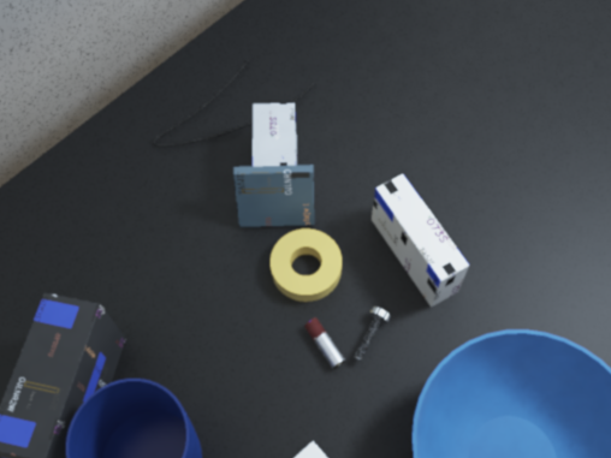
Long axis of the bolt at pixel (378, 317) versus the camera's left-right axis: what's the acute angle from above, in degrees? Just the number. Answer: 61
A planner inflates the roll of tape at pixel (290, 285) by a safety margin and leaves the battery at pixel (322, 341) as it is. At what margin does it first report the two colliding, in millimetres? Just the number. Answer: 21
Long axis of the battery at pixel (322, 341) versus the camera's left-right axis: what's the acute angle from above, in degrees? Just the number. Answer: 57
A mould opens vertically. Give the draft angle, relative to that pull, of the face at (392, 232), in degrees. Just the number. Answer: 0
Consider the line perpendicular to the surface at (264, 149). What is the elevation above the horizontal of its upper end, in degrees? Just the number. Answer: 90
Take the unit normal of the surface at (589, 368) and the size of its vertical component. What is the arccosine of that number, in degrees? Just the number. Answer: 77
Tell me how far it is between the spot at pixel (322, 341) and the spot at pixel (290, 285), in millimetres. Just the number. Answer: 64
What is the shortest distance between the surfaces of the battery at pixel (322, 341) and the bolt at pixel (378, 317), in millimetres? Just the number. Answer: 8
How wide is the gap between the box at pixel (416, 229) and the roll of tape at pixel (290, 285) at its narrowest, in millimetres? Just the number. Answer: 51
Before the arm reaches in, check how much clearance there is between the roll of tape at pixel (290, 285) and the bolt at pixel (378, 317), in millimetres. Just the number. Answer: 44
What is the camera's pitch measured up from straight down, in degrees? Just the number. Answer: 25
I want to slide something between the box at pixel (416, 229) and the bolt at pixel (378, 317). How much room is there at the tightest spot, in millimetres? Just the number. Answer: 43
